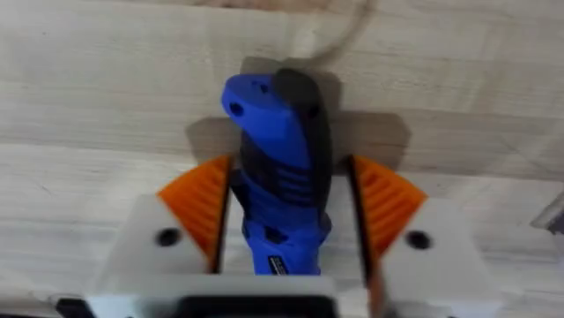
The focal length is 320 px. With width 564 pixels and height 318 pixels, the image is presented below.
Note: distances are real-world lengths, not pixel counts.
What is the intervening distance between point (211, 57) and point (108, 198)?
0.490 ft

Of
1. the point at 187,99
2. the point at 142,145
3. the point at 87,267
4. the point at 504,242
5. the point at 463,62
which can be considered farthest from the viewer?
the point at 87,267

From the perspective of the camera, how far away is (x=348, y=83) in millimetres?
169

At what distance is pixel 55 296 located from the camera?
1.204 feet

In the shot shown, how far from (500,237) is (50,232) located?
371 millimetres

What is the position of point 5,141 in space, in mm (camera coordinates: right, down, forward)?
(-184, -8, 212)

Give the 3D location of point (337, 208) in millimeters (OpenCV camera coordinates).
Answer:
(38, 39, 235)

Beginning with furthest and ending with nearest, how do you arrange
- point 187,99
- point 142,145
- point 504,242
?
point 504,242
point 142,145
point 187,99

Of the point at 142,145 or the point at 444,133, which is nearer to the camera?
the point at 444,133

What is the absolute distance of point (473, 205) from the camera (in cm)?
22.5

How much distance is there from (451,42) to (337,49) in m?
0.053

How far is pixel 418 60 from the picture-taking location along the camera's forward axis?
158 mm

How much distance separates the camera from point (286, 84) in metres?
0.166

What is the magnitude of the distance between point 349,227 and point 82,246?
23.9 cm

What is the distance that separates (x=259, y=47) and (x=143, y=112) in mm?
82

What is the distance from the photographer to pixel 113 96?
183 millimetres

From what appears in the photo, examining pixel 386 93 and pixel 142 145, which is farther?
pixel 142 145

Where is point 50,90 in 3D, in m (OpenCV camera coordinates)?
(-0.134, -0.036, 0.183)

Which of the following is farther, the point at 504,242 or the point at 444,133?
the point at 504,242

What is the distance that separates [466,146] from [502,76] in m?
0.045

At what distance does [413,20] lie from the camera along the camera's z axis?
14.6 centimetres

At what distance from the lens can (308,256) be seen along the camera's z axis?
0.681ft

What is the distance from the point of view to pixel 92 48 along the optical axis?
0.164 metres
